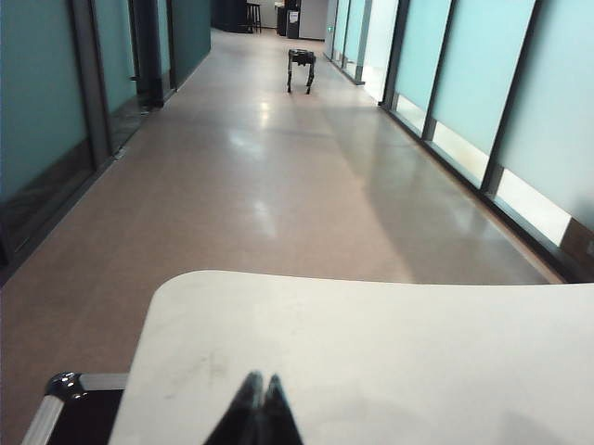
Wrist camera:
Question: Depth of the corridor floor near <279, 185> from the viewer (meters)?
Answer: 2.512 meters.

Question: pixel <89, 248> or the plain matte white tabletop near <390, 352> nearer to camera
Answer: The plain matte white tabletop near <390, 352>.

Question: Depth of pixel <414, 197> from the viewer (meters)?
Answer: 2.512 meters.

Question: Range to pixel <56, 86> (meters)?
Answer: 1.882 meters.

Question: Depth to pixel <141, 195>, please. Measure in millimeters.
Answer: 2244 millimeters.

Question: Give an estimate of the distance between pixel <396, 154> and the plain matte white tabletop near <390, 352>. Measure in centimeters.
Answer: 302.8 centimeters.

